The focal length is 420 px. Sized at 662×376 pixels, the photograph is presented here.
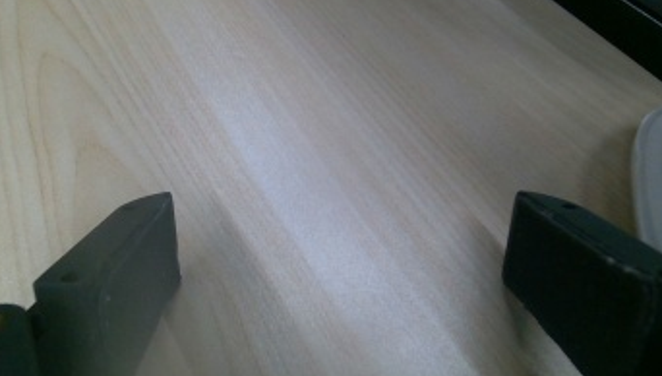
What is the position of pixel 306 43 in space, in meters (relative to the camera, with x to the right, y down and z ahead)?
(-0.008, -0.049, 0.142)

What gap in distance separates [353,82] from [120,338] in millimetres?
100

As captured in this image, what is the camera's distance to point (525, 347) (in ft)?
0.317

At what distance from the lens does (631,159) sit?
12.3 centimetres

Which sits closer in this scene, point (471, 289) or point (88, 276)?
point (88, 276)

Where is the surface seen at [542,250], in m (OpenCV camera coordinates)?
(0.039, 0.012, 0.081)

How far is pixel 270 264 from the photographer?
0.339 ft

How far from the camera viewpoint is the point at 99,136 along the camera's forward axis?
12.0 centimetres

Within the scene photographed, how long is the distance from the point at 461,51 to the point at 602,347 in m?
0.101

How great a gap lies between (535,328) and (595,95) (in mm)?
78

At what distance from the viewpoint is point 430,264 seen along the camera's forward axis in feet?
0.346

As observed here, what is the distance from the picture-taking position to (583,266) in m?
0.072

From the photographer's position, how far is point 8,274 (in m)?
0.098

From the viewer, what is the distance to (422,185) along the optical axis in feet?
0.382

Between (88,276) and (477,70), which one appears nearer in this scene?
(88,276)

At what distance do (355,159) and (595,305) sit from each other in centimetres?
6.7

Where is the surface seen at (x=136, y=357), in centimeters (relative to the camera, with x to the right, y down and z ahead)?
(-3.2, 2.8, 6.6)

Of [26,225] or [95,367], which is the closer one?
[95,367]

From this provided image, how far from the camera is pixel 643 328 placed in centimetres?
6.2

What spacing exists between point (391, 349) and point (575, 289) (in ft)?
0.131

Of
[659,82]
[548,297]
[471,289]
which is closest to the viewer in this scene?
[548,297]

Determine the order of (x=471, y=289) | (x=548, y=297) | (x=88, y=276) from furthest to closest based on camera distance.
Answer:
(x=471, y=289), (x=548, y=297), (x=88, y=276)

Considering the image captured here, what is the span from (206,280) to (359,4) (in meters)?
0.109
